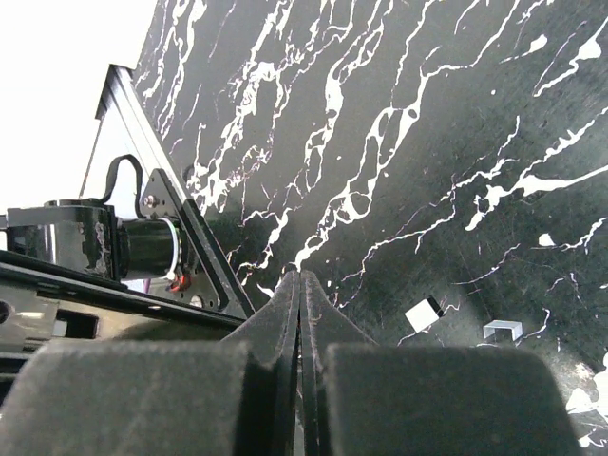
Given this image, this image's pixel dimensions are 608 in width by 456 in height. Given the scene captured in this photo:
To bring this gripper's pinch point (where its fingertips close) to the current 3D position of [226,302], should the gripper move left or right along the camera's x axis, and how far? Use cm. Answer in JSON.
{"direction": "left", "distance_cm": 7.1}

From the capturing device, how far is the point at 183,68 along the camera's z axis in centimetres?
39.7

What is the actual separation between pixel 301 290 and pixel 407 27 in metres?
0.178

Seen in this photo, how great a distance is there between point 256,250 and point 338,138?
11.9 centimetres

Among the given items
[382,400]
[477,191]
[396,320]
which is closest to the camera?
[382,400]

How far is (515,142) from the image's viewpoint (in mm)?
177

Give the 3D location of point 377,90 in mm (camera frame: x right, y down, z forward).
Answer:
(45, -87, 230)

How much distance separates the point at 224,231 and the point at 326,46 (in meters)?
0.180

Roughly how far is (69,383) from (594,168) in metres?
0.194

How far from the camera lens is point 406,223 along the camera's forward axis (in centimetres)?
21.8

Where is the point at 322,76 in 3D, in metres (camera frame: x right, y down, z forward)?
(0.013, -0.109, 0.261)

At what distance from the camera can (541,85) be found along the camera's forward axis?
0.169m

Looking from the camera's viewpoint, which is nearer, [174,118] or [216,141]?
[216,141]

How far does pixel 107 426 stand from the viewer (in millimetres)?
29

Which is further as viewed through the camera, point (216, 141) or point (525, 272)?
point (216, 141)

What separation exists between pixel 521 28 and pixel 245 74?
0.712 ft

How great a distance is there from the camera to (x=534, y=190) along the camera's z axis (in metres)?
0.172

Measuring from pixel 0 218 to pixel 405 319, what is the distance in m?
0.307

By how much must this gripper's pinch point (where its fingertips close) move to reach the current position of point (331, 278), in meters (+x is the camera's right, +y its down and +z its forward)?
(0.020, 0.013, 0.108)

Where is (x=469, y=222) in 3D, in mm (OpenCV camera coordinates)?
(86, -5, 192)

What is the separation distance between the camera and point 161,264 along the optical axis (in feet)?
1.223

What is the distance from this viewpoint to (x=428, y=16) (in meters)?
0.206

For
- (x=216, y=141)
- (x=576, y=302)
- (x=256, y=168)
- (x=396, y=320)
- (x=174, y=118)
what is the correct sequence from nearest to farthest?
(x=576, y=302) < (x=396, y=320) < (x=256, y=168) < (x=216, y=141) < (x=174, y=118)

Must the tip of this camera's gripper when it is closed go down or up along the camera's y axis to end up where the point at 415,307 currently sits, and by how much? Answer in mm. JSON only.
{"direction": "down", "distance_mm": 24}

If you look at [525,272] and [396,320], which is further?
[396,320]

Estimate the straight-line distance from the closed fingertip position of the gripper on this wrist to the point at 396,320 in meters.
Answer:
0.098

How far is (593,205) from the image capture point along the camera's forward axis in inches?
6.16
